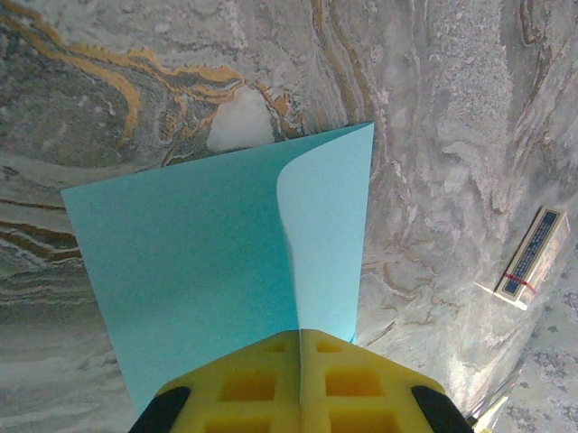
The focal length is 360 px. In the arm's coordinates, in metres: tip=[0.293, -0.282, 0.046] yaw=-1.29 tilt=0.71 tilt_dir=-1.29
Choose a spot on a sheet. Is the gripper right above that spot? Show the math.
Sheet: pixel (198, 262)
Where the gripper would land: (241, 298)
Gap right in the picture ≈ -0.011 m
Gap up in the picture ≈ 0.018 m
Picture right, in the arm's axes = (cos(yaw), sin(yaw)) = (cos(-1.29), sin(-1.29)) = (0.277, -0.961)
Picture up, in the arm's axes = (-sin(yaw), cos(yaw)) = (0.961, 0.277)
Move = gap right × picture right + gap up × picture up = -0.011 × (0.277, -0.961) + 0.018 × (0.961, 0.277) = (0.014, 0.016) m
Goal = tip + move = (0.293, -0.282) + (0.014, 0.016) = (0.307, -0.266) m
Length of the move = √(0.014² + 0.016²) = 0.021 m
Lined up (within 0.02 m)? 0.021 ≥ 0.02, so no
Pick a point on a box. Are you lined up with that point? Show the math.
Box: pixel (533, 263)
Where the gripper would land: (241, 298)
Gap right in the picture ≈ 0.274 m
Gap up in the picture ≈ -0.097 m (measured parallel to the ground, though from here the point appears above the landing spot)
Picture right, in the arm's axes = (cos(yaw), sin(yaw)) = (cos(-1.29), sin(-1.29)) = (0.277, -0.961)
Picture up, in the arm's axes = (-sin(yaw), cos(yaw)) = (0.961, 0.277)
Move = gap right × picture right + gap up × picture up = 0.274 × (0.277, -0.961) + (-0.097) × (0.961, 0.277) = (-0.017, -0.290) m
Goal = tip + move = (0.293, -0.282) + (-0.017, -0.290) = (0.276, -0.572) m
Length of the move = √((-0.017)² + (-0.290)²) = 0.290 m
Lined up (within 0.02 m)? 0.290 ≥ 0.02, so no
